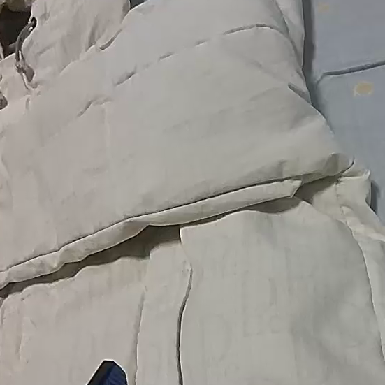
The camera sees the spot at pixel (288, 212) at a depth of 20.1 centimetres.
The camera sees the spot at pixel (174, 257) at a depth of 22.5 centimetres.
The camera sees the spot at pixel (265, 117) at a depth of 22.1 centimetres.
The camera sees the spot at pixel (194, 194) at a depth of 21.8 centimetres.
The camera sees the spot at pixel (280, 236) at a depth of 19.1 centimetres.
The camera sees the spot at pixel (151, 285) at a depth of 22.3 centimetres.
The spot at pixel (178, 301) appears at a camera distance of 20.1 centimetres.
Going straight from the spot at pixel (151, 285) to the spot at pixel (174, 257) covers 1.9 centimetres.
